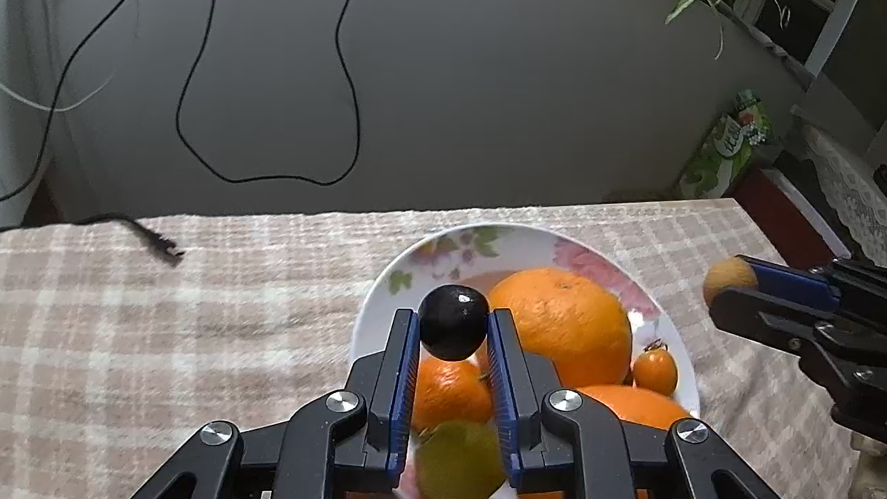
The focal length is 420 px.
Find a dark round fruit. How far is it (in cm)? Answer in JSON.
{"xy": [454, 321], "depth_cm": 12.0}
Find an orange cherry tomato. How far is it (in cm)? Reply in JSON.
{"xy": [655, 368], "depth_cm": 18.3}
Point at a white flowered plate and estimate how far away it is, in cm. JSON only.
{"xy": [441, 257], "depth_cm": 21.6}
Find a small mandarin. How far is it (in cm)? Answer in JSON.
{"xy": [452, 393], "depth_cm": 14.9}
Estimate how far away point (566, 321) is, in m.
0.155
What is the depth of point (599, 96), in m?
0.630
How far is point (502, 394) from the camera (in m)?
0.087
